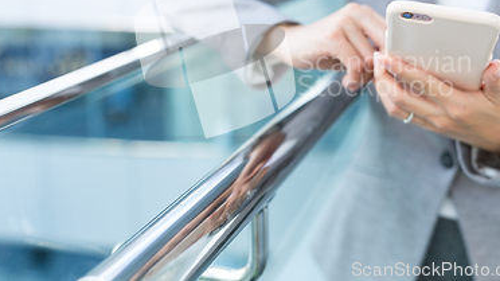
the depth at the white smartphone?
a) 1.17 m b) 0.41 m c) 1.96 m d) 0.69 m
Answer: b)
